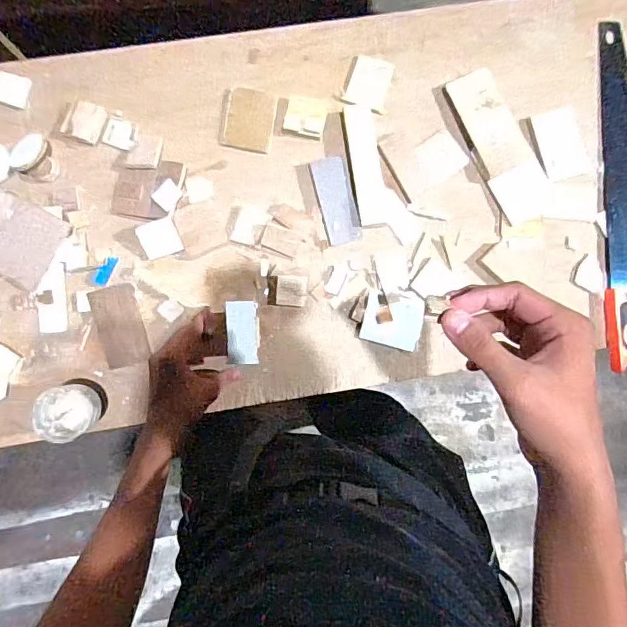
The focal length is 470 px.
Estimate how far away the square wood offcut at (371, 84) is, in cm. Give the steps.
Edge pixels: (376, 57), (361, 105)
True size ~ 7.2 cm
Apparent size = sqrt((376 - 361)**2 + (105 - 57)**2) = 50 px
Distance = focal length * true size / apparent size = 470 * 7.2 / 50 = 67.7 cm
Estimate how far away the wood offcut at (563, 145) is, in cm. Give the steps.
Edge pixels: (549, 111), (569, 179)
True size ~ 10.2 cm
Apparent size = sqrt((569 - 549)**2 + (179 - 111)**2) = 71 px
Distance = focal length * true size / apparent size = 470 * 10.2 / 71 = 67.5 cm
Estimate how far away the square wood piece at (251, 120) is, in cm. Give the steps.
Edge pixels: (252, 88), (243, 150)
True size ~ 8.8 cm
Apparent size = sqrt((252 - 243)**2 + (150 - 88)**2) = 63 px
Distance = focal length * true size / apparent size = 470 * 8.8 / 63 = 65.7 cm
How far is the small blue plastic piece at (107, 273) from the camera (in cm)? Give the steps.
Edge pixels: (112, 256), (97, 285)
True size ~ 4.6 cm
Apparent size = sqrt((112 - 97)**2 + (285 - 256)**2) = 33 px
Distance = focal length * true size / apparent size = 470 * 4.6 / 33 = 65.5 cm
